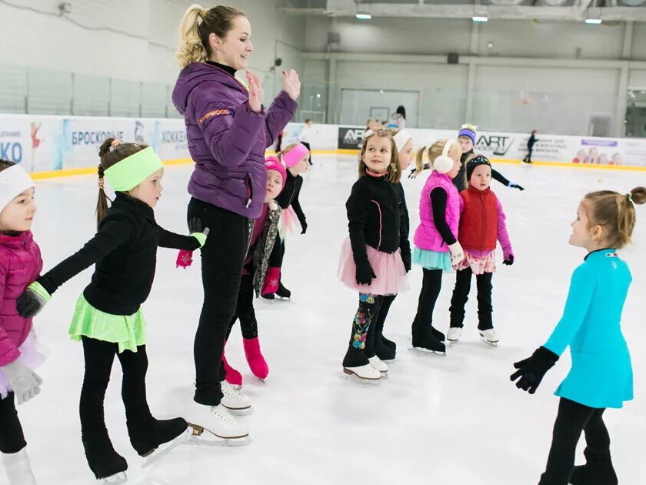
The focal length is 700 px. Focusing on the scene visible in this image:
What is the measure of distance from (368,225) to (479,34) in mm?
24244

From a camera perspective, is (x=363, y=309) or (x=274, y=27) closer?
(x=363, y=309)

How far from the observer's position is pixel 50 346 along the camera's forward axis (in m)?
3.46

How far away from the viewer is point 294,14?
84.8ft

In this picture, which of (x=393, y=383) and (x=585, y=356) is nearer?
(x=585, y=356)

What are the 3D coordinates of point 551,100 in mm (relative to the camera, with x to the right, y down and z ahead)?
(7247, -4496, 22314)

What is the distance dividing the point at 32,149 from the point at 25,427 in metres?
8.46

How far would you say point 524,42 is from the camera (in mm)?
25246

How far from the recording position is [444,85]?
25971mm

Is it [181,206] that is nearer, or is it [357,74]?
[181,206]

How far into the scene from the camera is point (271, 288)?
10.4 ft

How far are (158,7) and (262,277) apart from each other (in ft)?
52.1

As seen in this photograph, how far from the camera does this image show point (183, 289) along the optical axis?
473 cm

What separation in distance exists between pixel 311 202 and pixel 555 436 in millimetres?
7667

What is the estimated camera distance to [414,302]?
4.77m

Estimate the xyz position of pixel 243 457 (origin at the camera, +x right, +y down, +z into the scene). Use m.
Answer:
(-0.28, 0.75, 2.42)

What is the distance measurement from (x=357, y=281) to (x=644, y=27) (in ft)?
81.2

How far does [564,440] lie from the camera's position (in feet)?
6.75

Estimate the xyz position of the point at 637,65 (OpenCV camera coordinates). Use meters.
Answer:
(10.76, -6.06, 24.14)

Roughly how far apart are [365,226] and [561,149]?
61.0 ft

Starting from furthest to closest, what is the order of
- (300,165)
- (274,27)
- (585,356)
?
1. (274,27)
2. (300,165)
3. (585,356)

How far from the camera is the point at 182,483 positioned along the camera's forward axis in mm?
2208

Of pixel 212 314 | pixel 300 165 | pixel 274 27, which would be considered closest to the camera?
pixel 212 314
